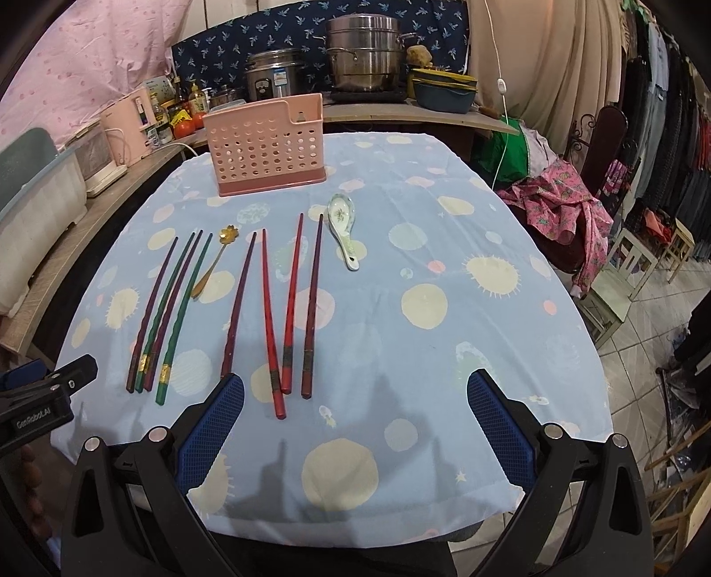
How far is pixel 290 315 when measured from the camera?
0.25 meters

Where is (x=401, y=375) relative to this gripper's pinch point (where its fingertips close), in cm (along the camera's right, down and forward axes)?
(3.4, 2.4, 8.1)

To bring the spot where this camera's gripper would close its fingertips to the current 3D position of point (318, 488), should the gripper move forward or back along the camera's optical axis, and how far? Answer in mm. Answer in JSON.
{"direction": "forward", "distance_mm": 25}

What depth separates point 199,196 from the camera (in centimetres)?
40.9

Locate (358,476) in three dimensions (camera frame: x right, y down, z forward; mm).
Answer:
(1, 122, 160)

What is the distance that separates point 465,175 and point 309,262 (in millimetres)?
342

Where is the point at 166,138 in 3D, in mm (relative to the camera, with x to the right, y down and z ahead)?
(-758, -637, 756)

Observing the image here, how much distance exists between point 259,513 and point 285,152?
44.2 centimetres

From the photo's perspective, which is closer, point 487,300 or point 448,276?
point 487,300

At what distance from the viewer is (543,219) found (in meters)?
0.78

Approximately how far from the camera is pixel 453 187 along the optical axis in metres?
0.40

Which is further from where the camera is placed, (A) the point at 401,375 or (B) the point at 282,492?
(A) the point at 401,375

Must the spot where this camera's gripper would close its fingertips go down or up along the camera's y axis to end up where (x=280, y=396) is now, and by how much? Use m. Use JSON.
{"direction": "down", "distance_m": 0.039}

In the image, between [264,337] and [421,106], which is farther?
[421,106]

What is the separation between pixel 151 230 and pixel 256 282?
0.902 feet

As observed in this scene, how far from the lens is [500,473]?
15.3 cm

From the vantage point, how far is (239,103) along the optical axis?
76.8 cm

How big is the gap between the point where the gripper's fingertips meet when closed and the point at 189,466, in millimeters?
88

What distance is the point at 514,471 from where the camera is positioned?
6.4cm

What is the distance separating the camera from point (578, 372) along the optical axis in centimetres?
19.8

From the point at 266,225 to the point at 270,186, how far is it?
0.357 feet

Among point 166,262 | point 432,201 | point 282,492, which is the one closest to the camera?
point 282,492

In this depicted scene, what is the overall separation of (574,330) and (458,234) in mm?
184

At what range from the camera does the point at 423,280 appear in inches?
10.77

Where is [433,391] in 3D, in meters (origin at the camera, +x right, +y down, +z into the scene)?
(0.059, 0.072, 0.200)

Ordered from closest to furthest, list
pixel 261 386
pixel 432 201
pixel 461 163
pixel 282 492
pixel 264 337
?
pixel 282 492 → pixel 261 386 → pixel 264 337 → pixel 432 201 → pixel 461 163

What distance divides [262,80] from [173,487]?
3.856ft
